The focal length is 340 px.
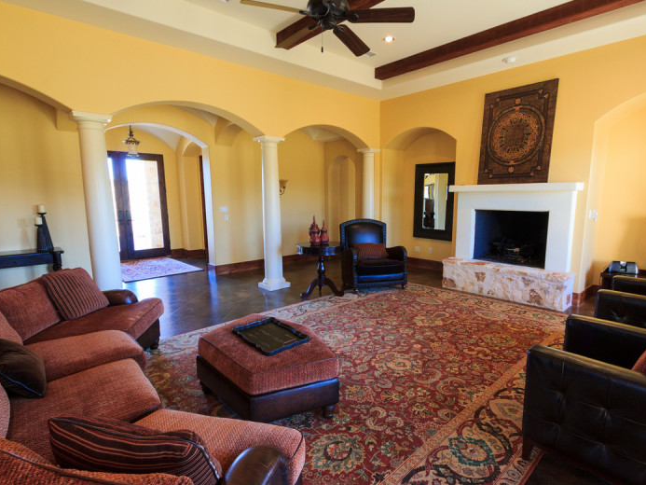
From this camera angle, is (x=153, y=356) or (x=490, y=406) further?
(x=153, y=356)

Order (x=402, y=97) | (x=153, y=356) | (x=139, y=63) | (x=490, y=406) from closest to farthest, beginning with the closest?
(x=490, y=406) → (x=153, y=356) → (x=139, y=63) → (x=402, y=97)

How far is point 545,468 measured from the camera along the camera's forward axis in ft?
6.11

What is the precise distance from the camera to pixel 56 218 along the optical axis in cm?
520

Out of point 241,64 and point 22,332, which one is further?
point 241,64

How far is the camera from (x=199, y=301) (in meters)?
5.11

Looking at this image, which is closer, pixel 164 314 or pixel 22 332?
pixel 22 332

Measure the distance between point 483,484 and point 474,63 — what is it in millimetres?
5293

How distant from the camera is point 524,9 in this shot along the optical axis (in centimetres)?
391

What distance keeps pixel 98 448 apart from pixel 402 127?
6.55 metres

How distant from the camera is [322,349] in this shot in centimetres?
238

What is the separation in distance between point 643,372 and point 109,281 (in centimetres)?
491

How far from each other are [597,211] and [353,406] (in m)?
4.94

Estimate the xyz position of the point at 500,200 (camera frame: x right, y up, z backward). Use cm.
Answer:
(274, 64, -511)

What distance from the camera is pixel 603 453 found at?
159 cm

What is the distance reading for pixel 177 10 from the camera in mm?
3870

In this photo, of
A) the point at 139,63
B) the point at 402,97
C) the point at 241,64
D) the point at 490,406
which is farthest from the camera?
the point at 402,97

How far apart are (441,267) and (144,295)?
215 inches

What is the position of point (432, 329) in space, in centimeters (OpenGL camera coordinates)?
(126, -100, -383)

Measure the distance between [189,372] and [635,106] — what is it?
616 centimetres

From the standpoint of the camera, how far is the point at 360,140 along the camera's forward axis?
22.0ft

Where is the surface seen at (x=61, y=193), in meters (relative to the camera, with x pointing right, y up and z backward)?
(-3.89, 0.73, -5.21)

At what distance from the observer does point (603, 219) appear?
5091 millimetres
